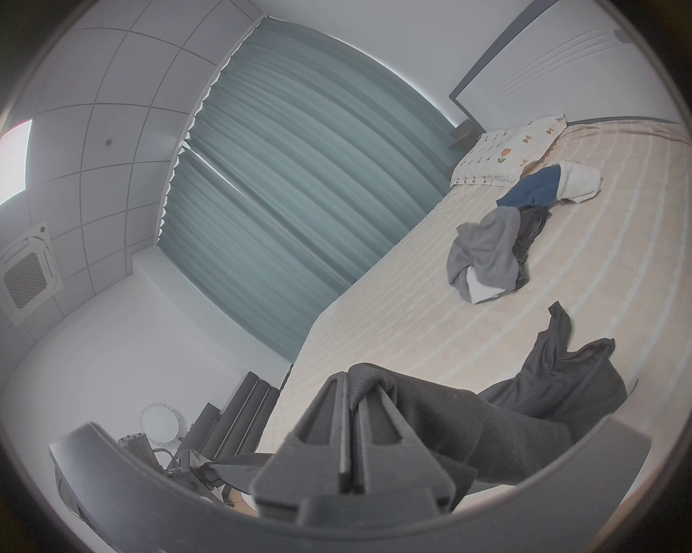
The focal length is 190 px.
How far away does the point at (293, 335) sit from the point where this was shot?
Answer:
2.361 meters
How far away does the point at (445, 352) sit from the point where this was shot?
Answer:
0.385 meters
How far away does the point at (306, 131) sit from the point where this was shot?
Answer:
1.312 meters
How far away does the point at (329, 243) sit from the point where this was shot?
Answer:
1.730 meters
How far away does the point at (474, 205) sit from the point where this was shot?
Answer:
0.704 meters
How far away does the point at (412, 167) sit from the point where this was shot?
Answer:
1.326 meters
